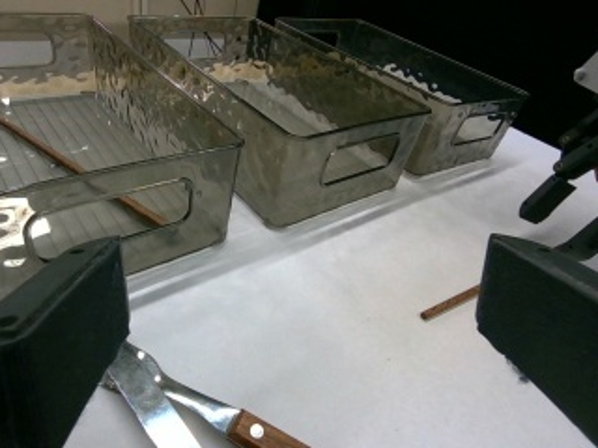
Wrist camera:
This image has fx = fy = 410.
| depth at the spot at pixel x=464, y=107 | 36.7 centimetres |
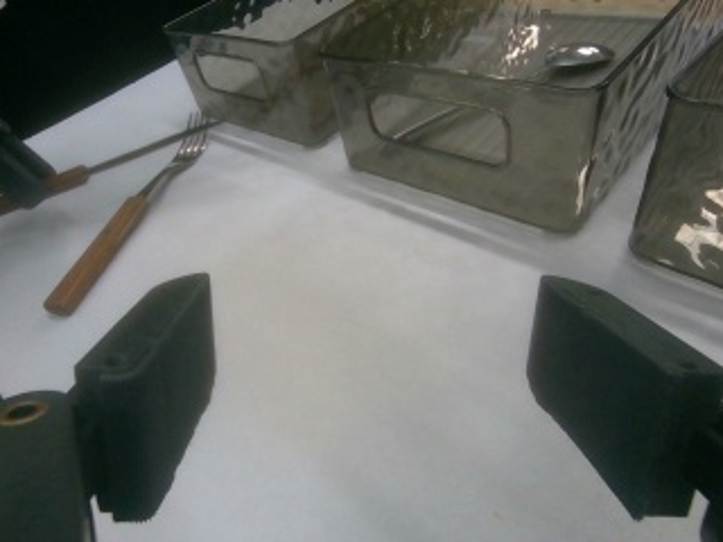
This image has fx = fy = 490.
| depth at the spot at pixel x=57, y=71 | 88.7 centimetres |
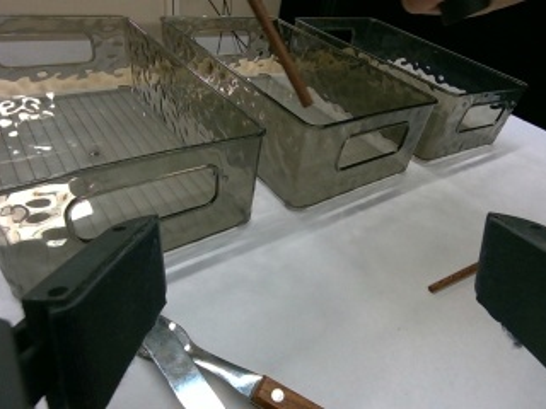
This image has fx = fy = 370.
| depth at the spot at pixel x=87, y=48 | 38.3 centimetres |
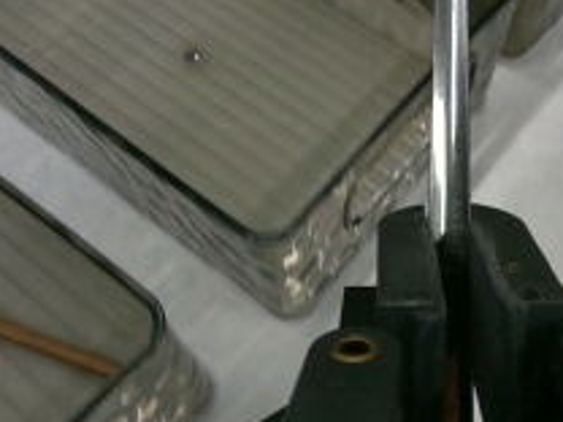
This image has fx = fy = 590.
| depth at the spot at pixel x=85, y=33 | 32.3 centimetres |
